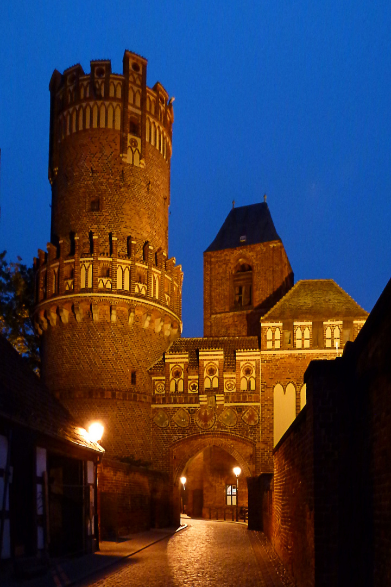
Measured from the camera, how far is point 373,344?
7.08 m

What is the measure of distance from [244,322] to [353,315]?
945cm

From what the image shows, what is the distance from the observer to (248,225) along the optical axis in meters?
41.5

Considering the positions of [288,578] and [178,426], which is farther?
[178,426]

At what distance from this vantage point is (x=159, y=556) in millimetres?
16641

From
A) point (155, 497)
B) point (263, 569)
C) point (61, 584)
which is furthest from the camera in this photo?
point (155, 497)

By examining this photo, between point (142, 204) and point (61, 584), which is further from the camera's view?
point (142, 204)

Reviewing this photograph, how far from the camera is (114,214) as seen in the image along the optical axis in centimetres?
2995

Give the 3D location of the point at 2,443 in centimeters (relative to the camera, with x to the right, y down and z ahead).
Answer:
(-318, 246, 1185)

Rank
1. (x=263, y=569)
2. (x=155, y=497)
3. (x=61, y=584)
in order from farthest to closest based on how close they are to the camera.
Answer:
(x=155, y=497), (x=263, y=569), (x=61, y=584)

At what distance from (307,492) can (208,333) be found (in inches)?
1151

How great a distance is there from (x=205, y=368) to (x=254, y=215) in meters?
15.0

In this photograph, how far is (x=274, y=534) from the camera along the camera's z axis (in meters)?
17.9

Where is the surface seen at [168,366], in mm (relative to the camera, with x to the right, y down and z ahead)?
(-1127, 3041, 30219)

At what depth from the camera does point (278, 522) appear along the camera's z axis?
16.1 metres

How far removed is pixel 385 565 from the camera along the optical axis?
6652 millimetres

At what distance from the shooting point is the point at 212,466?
39.2 metres

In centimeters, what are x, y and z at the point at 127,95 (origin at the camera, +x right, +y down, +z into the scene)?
(-291, -853, 3103)

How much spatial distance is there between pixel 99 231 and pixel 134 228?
5.00 feet

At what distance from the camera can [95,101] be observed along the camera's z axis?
30.7 metres

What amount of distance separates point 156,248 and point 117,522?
13.0 metres

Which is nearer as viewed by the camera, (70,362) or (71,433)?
(71,433)

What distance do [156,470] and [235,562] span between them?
14.3 meters
